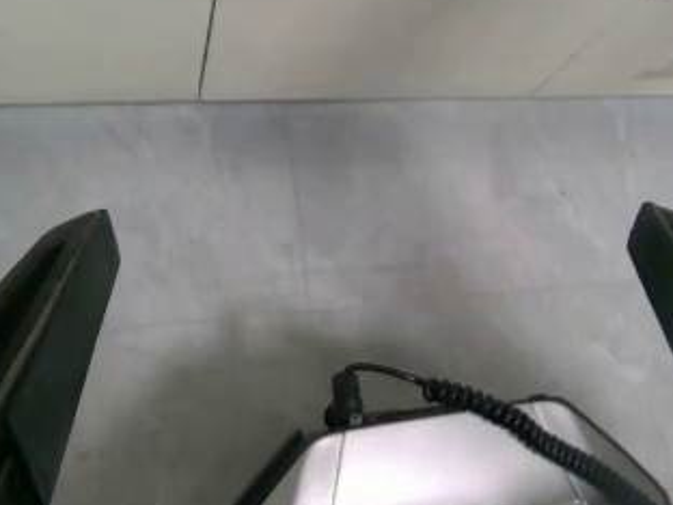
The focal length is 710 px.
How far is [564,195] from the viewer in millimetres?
976

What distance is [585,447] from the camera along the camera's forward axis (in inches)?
24.01

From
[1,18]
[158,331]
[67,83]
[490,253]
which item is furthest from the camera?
[490,253]

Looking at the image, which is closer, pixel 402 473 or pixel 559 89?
pixel 402 473

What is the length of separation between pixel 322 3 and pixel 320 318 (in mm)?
373

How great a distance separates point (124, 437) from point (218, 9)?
1.485 ft

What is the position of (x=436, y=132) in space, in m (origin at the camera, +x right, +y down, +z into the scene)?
(0.134, -0.160, 0.948)

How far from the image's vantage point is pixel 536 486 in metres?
0.596

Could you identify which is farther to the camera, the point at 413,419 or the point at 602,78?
the point at 602,78

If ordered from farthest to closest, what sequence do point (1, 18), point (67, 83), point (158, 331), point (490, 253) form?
point (490, 253) → point (158, 331) → point (67, 83) → point (1, 18)

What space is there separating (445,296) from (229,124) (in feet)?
1.130

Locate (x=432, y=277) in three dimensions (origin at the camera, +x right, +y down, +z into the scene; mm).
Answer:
(121, 32, 895)

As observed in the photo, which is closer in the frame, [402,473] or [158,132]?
[402,473]

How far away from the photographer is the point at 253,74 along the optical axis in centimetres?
72.4

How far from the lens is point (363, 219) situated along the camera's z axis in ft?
2.923

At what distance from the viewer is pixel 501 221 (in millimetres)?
939

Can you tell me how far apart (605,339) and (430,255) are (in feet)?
0.860

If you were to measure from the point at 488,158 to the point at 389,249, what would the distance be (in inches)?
7.82

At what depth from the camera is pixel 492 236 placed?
931 millimetres

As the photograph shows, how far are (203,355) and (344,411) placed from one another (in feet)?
0.820

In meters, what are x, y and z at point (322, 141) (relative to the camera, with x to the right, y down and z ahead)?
(-0.018, -0.141, 0.901)

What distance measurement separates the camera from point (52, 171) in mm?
802

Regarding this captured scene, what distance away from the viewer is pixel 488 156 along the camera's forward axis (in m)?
0.960
